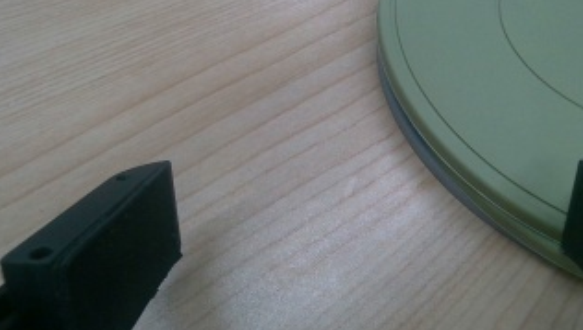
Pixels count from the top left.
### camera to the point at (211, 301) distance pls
106 mm.

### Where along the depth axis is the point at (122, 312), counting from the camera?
70 mm.

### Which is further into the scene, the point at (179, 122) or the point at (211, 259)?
The point at (179, 122).

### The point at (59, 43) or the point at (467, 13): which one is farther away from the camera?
The point at (59, 43).

